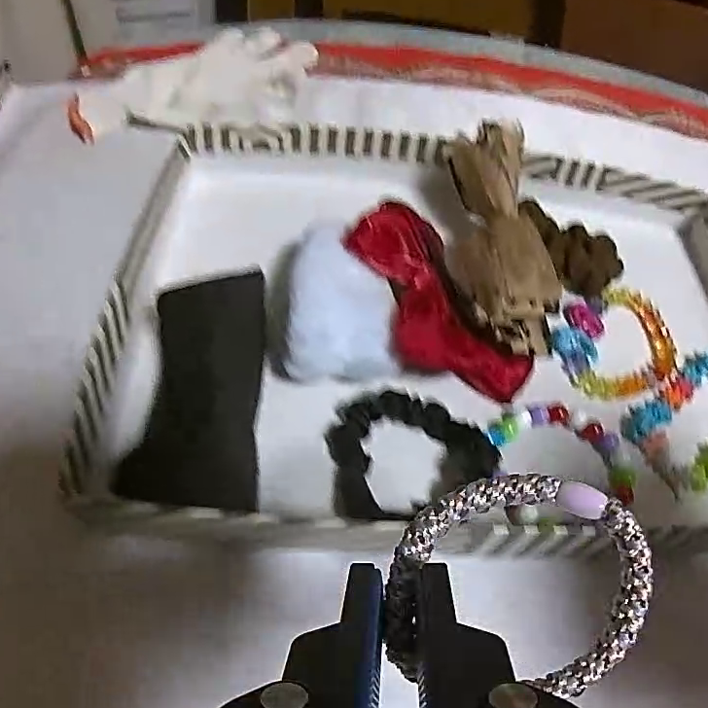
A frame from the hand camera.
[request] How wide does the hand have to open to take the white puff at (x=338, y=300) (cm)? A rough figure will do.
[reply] It measures about 4 centimeters.
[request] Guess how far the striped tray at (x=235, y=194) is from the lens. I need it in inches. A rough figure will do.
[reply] 12 inches from the camera.
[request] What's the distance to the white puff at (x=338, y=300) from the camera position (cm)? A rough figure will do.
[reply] Estimated at 24 centimeters.
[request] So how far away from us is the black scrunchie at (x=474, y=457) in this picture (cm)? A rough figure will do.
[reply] Roughly 24 centimeters from the viewpoint.
